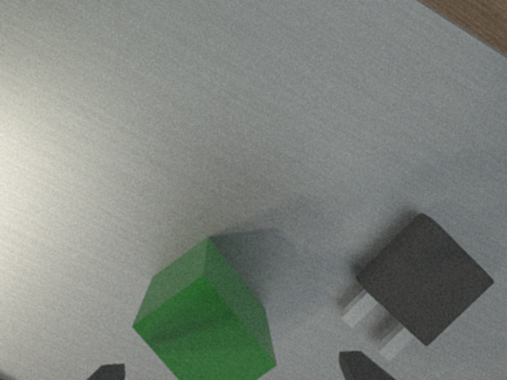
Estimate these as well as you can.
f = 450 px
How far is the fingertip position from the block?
1.6 centimeters
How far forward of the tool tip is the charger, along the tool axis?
3.7 centimeters
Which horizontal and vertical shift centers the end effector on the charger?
7.2 centimeters to the right; 0.7 centimeters up
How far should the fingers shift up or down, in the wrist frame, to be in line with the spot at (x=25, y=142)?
6.2 centimeters up
